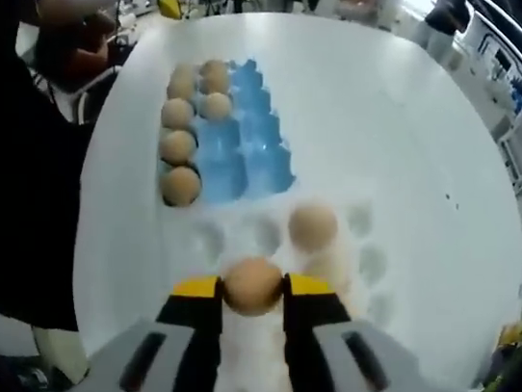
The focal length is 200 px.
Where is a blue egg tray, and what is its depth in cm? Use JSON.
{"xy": [241, 160], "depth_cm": 20.3}
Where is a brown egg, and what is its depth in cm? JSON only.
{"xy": [253, 282], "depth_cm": 9.8}
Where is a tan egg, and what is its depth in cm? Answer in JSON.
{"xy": [180, 184], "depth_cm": 17.8}
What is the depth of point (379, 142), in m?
0.26
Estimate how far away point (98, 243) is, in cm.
18.7
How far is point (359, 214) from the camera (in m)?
0.18
